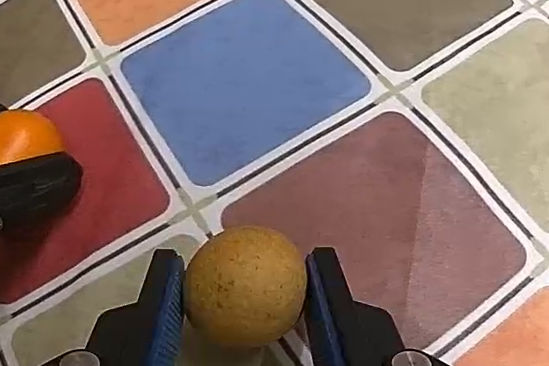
Operator: The arm sets a ruler down so it separates the smooth glossy orange at (17, 133) from the brown speckled round fruit at (246, 281). Which side of the ruler is the brown speckled round fruit at (246, 281) on in the image, right or left?
Robot: right
Operator: To make 'the brown speckled round fruit at (246, 281) is ___ the camera than the smooth glossy orange at (17, 133)' false, which would you put in the blank, closer to or farther from?
Robot: farther from
Operator: If this photo were mirrored horizontally, would the smooth glossy orange at (17, 133) appear to the left or right of the brown speckled round fruit at (246, 281)?
Robot: right
Operator: If a loop walks image rows from top to bottom, which of the brown speckled round fruit at (246, 281) or the smooth glossy orange at (17, 133) does it hit first?
Robot: the smooth glossy orange
